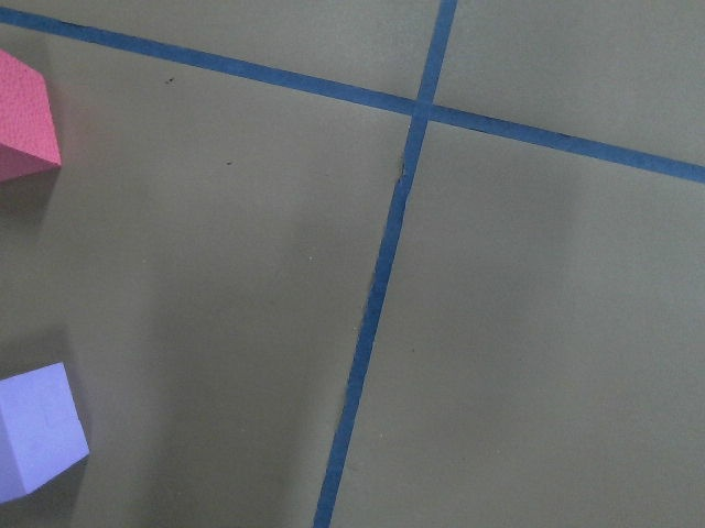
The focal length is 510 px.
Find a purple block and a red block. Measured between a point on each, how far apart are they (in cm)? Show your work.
Purple block: pixel (40, 436), depth ≈ 27.7 cm
Red block: pixel (22, 121), depth ≈ 29.5 cm
Difference in the image plane ≈ 17.9 cm
Depth difference = 29.5 − 27.7 = 1.8 cm
Total distance = √(difference in the image plane² + depth difference²) = √(17.9² + 1.8²) = 18.0 cm
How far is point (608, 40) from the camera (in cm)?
31.4
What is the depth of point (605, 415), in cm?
30.9
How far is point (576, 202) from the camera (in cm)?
31.2
